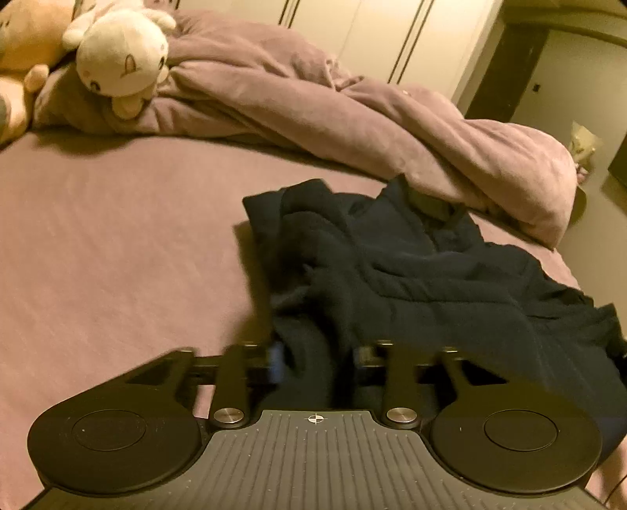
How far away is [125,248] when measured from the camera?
0.777ft

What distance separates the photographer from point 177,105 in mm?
410

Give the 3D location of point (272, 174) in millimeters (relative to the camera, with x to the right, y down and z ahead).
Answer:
(-62, -127, 421)

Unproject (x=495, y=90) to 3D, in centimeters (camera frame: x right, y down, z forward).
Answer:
(220.9, -205.2, 260.6)

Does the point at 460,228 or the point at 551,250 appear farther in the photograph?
the point at 551,250

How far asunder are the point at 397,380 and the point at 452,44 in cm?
226.1

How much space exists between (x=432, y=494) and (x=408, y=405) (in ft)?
0.092

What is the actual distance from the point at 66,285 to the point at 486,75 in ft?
14.163

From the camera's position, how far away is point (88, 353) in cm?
15.4

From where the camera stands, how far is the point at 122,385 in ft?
0.210

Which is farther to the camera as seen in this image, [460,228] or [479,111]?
[479,111]

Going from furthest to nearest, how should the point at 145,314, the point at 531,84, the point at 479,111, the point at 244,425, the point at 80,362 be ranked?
1. the point at 479,111
2. the point at 531,84
3. the point at 145,314
4. the point at 80,362
5. the point at 244,425

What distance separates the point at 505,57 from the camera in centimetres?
237.9

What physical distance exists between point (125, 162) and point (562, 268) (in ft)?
2.984

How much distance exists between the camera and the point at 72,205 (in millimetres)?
252

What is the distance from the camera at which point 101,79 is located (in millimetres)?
275

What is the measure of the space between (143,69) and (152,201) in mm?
218

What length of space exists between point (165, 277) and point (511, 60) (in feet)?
13.229

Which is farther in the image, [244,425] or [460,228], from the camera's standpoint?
[460,228]

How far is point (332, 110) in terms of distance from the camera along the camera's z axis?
44.2 cm

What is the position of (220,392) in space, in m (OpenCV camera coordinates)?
(-0.025, 0.036, 0.070)

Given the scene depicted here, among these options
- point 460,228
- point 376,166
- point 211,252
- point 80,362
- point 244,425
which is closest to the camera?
point 244,425

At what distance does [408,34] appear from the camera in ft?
4.761
